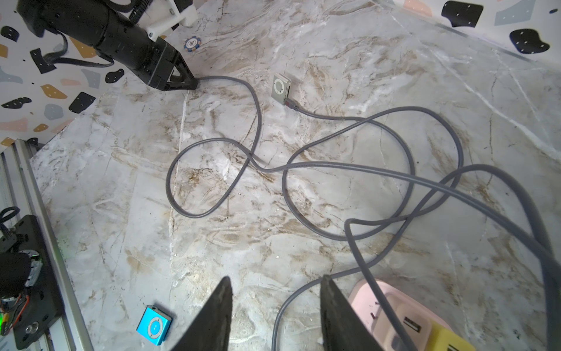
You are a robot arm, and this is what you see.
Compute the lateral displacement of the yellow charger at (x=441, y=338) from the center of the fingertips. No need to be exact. About 13 cm right.
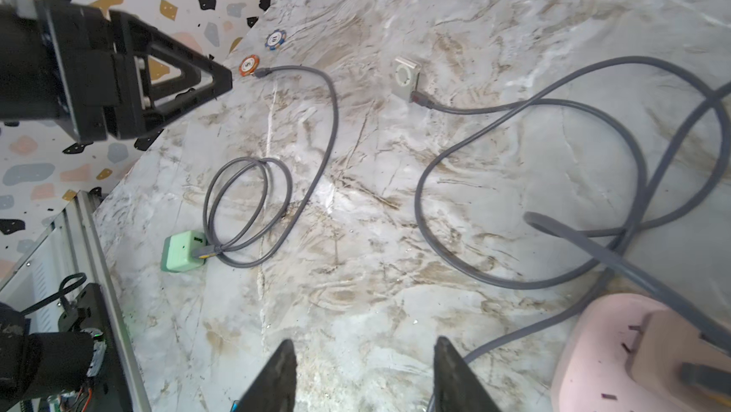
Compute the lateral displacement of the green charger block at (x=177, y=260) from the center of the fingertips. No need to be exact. About 23 cm left.
